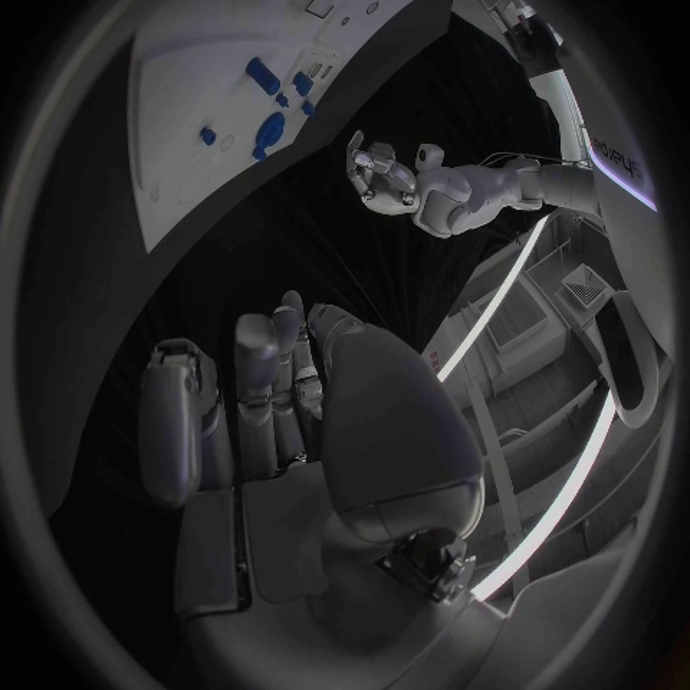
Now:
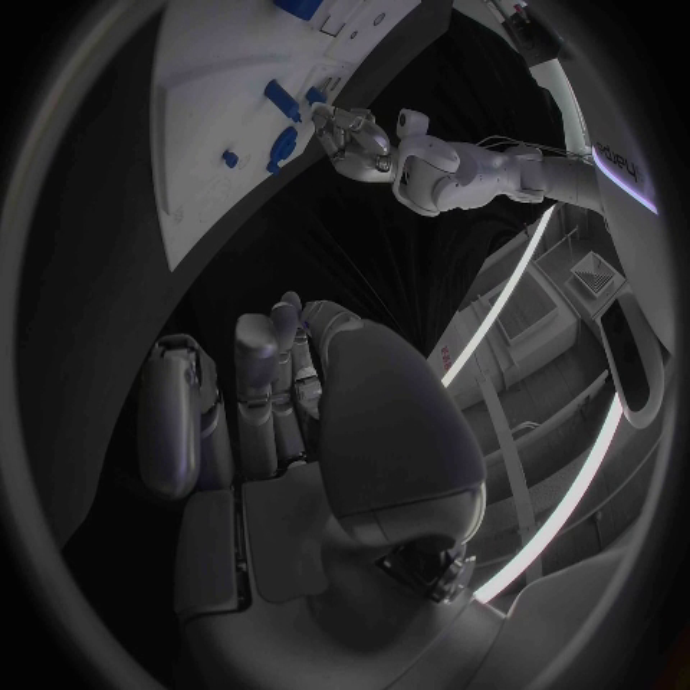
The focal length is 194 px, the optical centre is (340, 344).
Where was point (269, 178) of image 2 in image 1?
[255, 166]
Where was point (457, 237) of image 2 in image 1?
[449, 242]
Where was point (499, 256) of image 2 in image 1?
[490, 264]
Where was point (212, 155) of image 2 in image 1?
[190, 132]
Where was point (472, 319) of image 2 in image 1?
[461, 326]
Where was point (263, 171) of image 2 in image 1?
[249, 157]
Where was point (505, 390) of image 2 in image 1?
[493, 397]
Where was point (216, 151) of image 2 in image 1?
[194, 128]
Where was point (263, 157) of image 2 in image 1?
[249, 141]
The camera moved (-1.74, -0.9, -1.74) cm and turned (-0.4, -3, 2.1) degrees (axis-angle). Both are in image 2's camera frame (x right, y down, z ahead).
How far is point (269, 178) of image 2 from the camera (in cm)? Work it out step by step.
In image 1: (255, 166)
Lens distortion: too large to triangulate
Depth ≈ 34.7 cm
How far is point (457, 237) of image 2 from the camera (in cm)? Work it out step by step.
In image 1: (449, 242)
Lens distortion: too large to triangulate
Depth ≈ 95.3 cm
